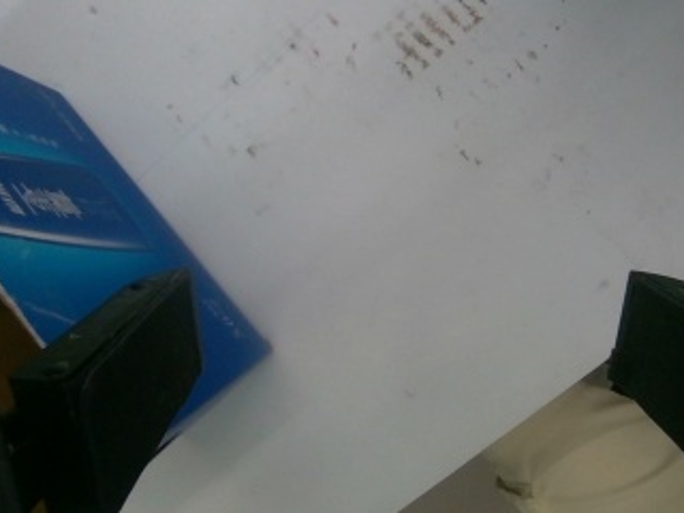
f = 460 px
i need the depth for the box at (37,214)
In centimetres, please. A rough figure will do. About 22 centimetres.
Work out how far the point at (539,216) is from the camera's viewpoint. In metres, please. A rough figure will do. Somewhere near 0.30 metres.
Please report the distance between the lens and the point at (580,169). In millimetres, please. The depth is 293 millimetres.
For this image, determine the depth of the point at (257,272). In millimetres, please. Roughly 326 millimetres.
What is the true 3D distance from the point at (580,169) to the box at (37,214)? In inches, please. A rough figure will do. The distance is about 12 inches.
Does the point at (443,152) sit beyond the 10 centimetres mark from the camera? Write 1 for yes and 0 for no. 1
